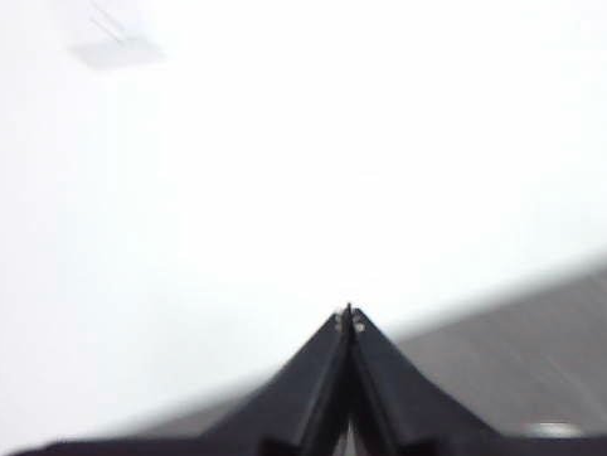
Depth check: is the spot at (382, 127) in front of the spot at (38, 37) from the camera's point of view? no
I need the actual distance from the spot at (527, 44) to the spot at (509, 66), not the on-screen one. 4.0 cm
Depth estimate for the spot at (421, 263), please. 87.5 cm
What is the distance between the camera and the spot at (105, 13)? 64.6 cm
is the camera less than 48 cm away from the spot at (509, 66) no
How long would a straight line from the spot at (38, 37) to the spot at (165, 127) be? 16.0 cm
